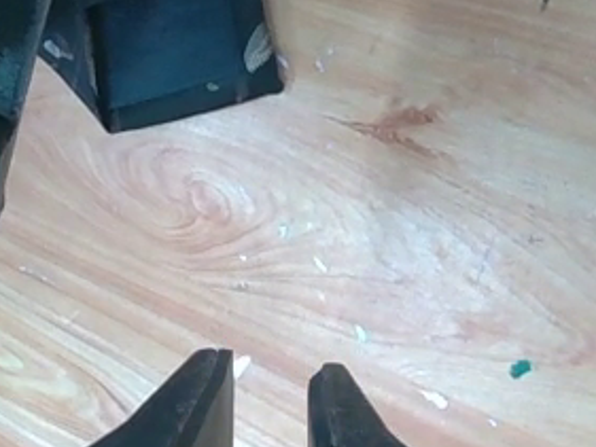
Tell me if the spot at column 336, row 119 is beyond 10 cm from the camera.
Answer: Yes.
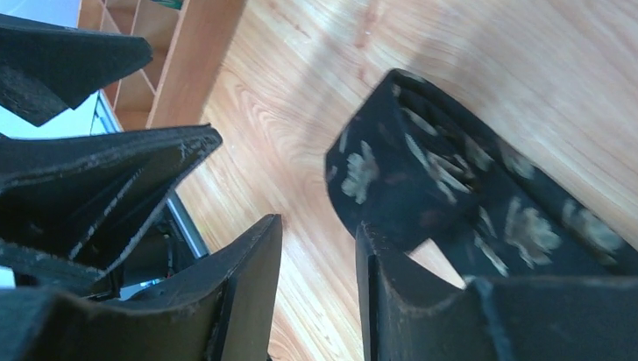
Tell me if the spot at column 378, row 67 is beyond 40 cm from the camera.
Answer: No.
